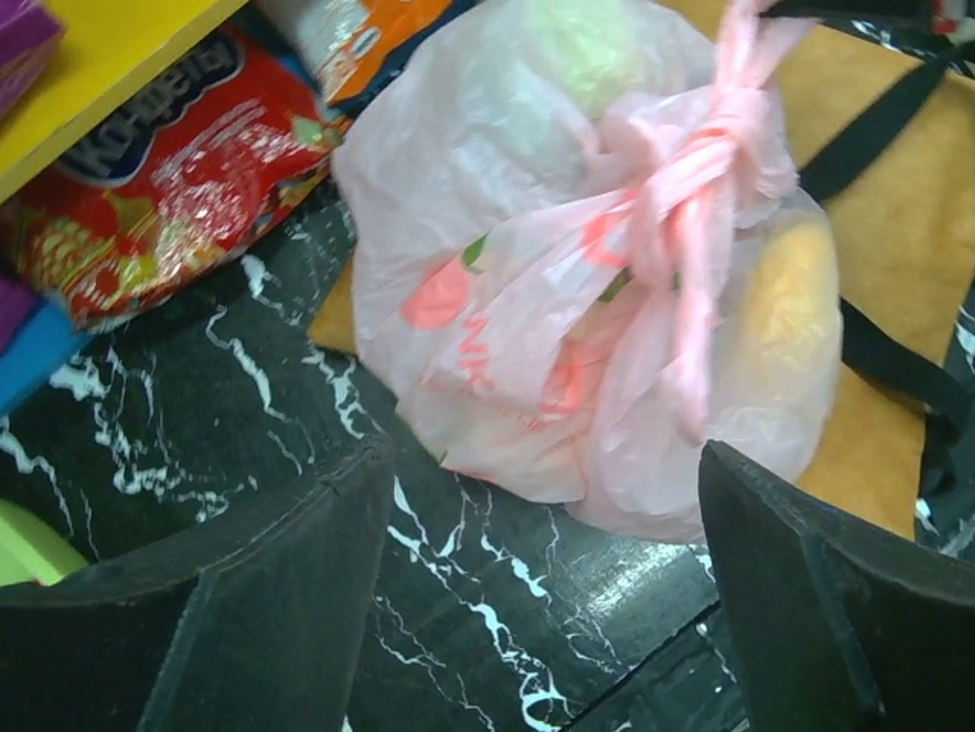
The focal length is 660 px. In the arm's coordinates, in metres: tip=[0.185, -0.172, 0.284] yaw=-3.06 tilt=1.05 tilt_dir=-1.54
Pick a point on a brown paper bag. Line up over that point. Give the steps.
Brown paper bag: pixel (917, 214)
Spot straight below the gripper: (520, 467)
Gap right in the picture ≈ 0.262 m
Gap up in the picture ≈ 0.165 m
Picture right, in the arm's axes = (cos(yaw), sin(yaw)) = (cos(-3.06), sin(-3.06)) = (-0.997, -0.082)
Picture up, in the arm's axes = (-sin(yaw), cos(yaw)) = (0.082, -0.997)
Move = gap right × picture right + gap up × picture up = 0.262 × (-0.997, -0.082) + 0.165 × (0.082, -0.997) = (-0.248, -0.186) m
New position = tip + move = (0.185, -0.172) + (-0.248, -0.186) = (-0.063, -0.358) m
Length of the move = √((-0.248)² + (-0.186)²) = 0.310 m
Lined up before the move (within 0.02 m)? 0.310 ≥ 0.02, so no
